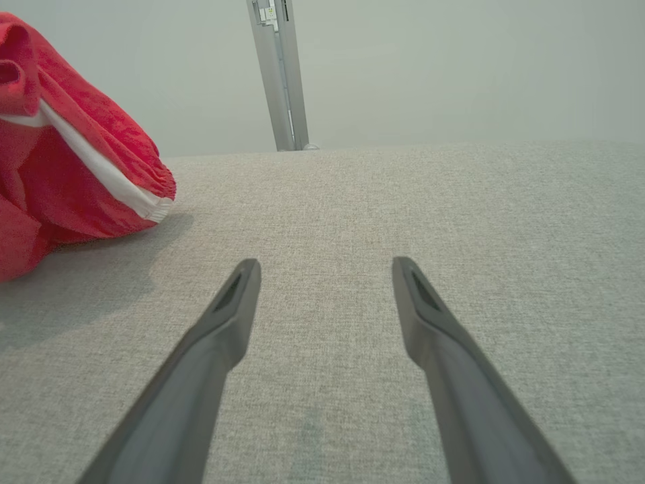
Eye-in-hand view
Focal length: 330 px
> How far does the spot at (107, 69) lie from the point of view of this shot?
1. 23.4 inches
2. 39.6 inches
1
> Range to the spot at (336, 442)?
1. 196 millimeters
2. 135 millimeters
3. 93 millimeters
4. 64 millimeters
2
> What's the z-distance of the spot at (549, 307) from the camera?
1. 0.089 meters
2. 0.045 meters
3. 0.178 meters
3
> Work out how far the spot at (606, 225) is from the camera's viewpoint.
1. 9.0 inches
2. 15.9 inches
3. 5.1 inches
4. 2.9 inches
1
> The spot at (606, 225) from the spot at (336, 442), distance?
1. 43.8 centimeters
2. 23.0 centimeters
2
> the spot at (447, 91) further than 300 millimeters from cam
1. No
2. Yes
2
